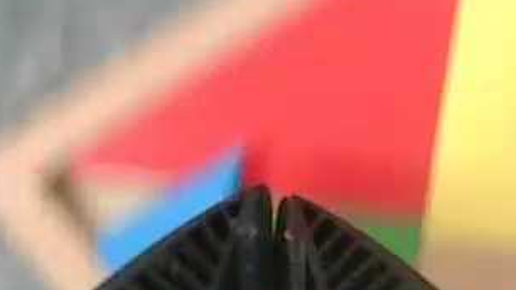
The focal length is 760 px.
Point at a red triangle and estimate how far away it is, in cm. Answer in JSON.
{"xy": [331, 100], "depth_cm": 16.0}
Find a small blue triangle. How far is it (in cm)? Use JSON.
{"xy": [135, 231], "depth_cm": 15.6}
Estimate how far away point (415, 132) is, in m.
0.16
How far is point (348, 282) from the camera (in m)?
0.11
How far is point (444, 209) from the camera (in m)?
0.16
